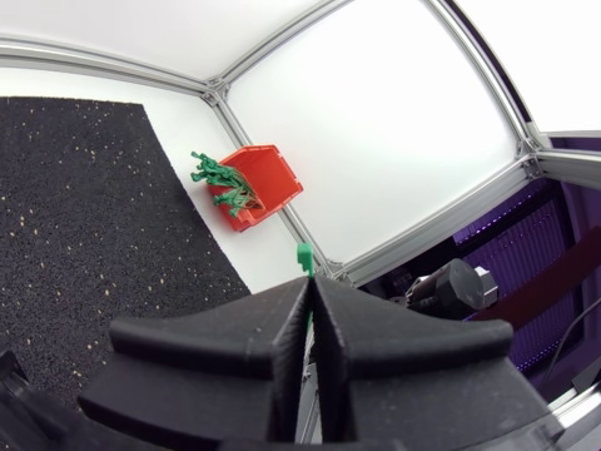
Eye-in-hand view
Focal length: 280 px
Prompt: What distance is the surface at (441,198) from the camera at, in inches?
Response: 29.8 inches

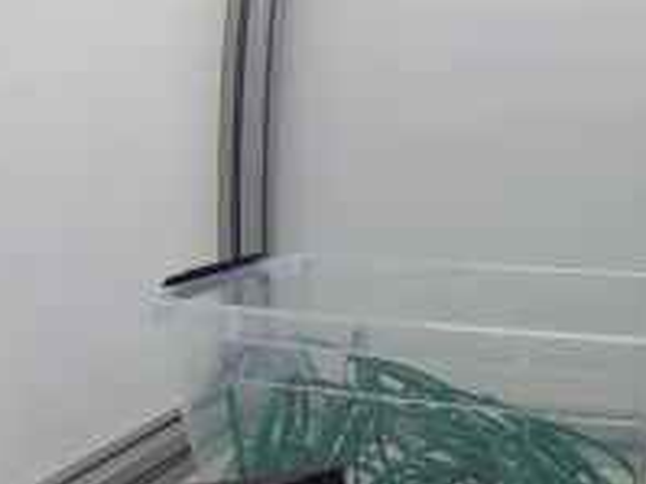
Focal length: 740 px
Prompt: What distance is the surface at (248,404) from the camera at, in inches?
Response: 14.6 inches

